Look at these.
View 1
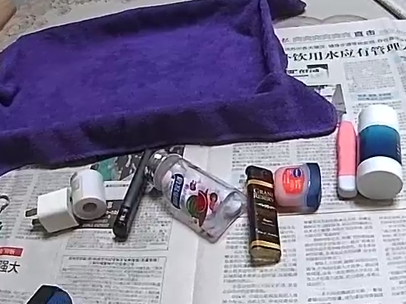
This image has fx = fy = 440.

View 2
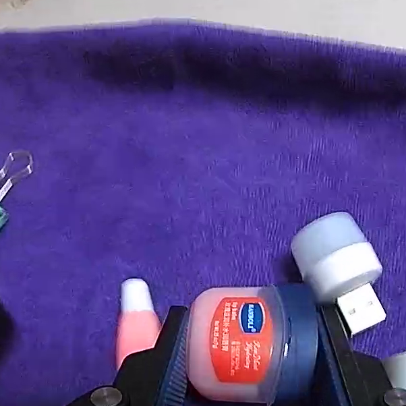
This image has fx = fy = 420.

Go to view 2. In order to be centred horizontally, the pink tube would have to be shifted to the right.
